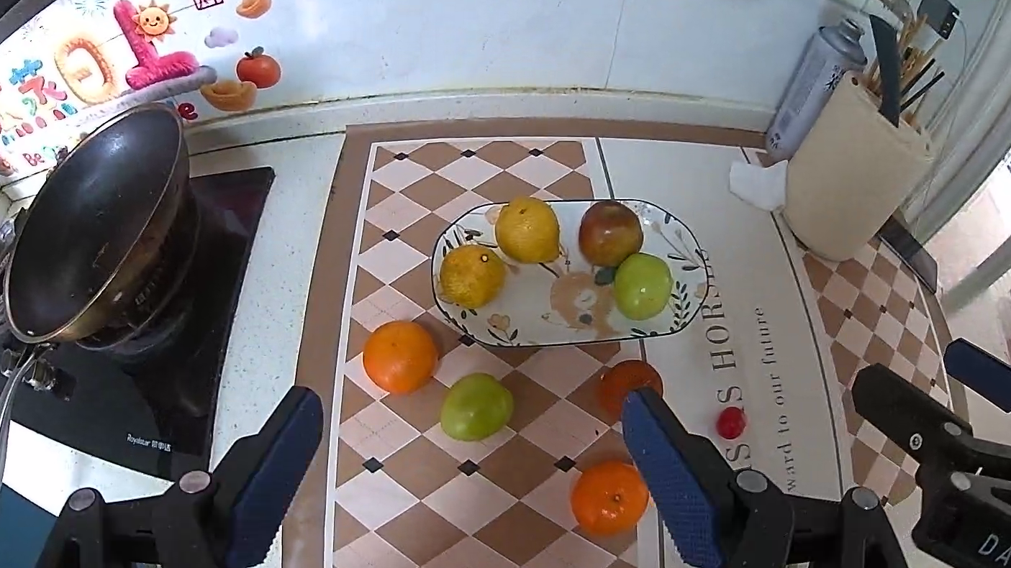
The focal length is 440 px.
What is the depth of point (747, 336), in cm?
38.7
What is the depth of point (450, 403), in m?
0.33
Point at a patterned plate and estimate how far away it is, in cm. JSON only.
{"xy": [687, 314], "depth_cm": 37.7}
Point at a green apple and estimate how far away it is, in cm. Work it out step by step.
Pixel: (643, 285)
Opposite edges: (635, 321), (650, 254)
Size in pixels = √((650 − 635)² + (321 − 254)²) = 69 px
Physical size ≈ 6.1 cm
Distance from the camera = focal length × physical size ÷ size in pixels = 440 × 6.1 ÷ 69 = 38.9 cm
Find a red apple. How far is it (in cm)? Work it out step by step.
Pixel: (609, 234)
Opposite edges: (610, 200), (610, 267)
Size in pixels = 267 − 200 = 67 px
Physical size ≈ 6.3 cm
Distance from the camera = focal length × physical size ÷ size in pixels = 440 × 6.3 ÷ 67 = 41.4 cm
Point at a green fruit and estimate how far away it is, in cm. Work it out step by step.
Pixel: (477, 408)
Opposite edges: (441, 407), (514, 407)
Size in pixels = 514 − 441 = 73 px
Physical size ≈ 5.7 cm
Distance from the camera = focal length × physical size ÷ size in pixels = 440 × 5.7 ÷ 73 = 34.4 cm
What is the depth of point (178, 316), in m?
0.41
